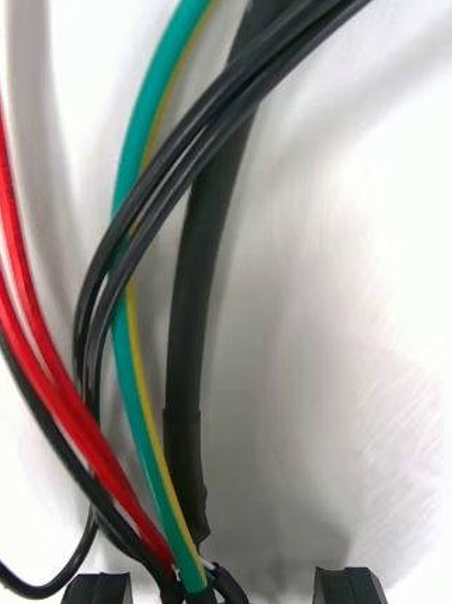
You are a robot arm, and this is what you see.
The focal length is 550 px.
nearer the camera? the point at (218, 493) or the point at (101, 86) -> The point at (101, 86).
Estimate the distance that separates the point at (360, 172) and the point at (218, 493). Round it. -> ~7 cm.
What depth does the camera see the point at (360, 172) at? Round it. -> ~9 cm.
